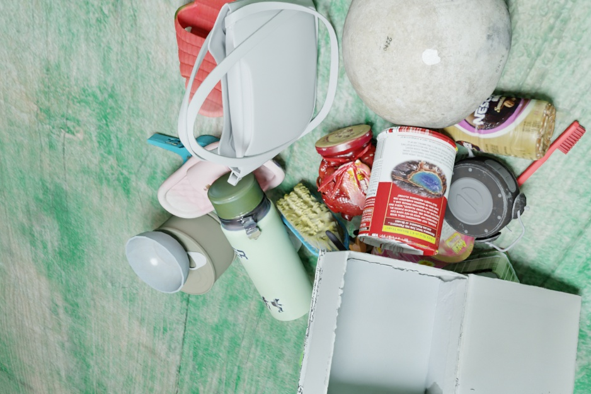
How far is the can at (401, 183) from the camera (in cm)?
61.5
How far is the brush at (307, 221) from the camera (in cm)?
75.2
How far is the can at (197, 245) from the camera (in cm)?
92.7
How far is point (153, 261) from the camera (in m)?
0.857
